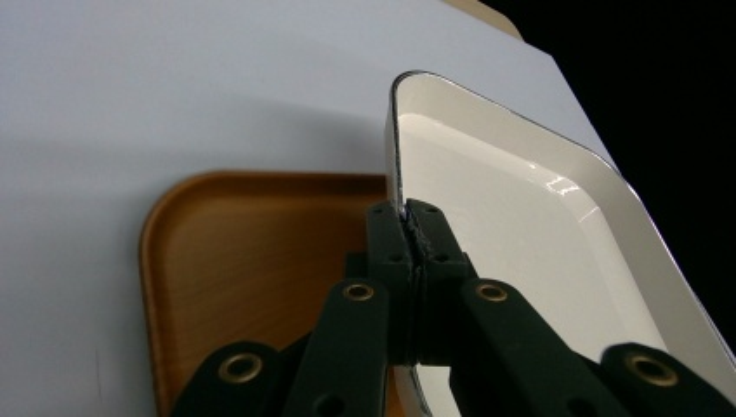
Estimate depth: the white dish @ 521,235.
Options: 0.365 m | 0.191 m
0.191 m
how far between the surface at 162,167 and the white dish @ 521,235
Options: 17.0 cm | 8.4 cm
17.0 cm
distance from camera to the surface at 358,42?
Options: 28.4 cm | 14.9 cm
28.4 cm
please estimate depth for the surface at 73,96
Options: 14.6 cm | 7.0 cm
14.6 cm
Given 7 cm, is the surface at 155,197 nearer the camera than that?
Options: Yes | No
No
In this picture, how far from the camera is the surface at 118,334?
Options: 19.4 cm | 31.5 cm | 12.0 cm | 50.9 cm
12.0 cm
